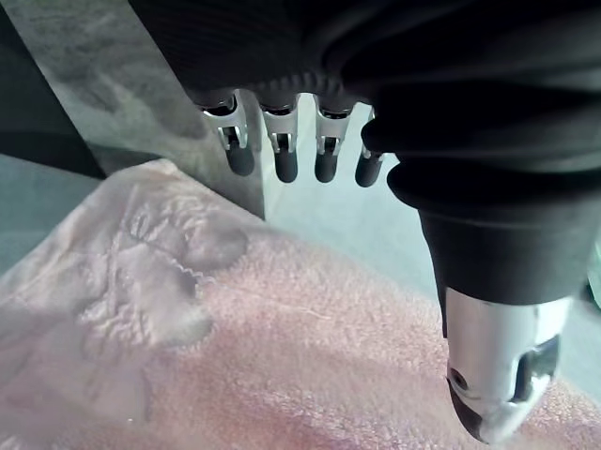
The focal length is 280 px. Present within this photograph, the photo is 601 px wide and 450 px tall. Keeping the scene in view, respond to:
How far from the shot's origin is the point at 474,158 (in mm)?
54

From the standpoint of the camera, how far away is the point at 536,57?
0.042 m

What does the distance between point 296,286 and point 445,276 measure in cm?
14.9

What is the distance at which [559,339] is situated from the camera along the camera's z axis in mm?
70

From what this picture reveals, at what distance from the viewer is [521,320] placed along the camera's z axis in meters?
0.063

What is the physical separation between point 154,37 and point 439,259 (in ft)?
0.303

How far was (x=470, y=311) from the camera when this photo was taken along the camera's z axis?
0.069 m

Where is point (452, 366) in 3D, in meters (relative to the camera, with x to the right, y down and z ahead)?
(0.041, 0.038, 0.081)

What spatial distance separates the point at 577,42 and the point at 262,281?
0.194 m

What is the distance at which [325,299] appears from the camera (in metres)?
0.206

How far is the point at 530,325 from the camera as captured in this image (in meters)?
0.064

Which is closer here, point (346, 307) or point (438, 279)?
point (438, 279)

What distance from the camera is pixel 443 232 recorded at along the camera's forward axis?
63 millimetres

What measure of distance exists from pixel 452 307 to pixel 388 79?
0.057 m

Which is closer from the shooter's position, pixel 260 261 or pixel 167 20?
pixel 167 20

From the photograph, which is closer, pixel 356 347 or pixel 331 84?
pixel 331 84

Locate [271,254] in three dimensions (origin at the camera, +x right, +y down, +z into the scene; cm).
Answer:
(-2.9, 1.7, 22.6)
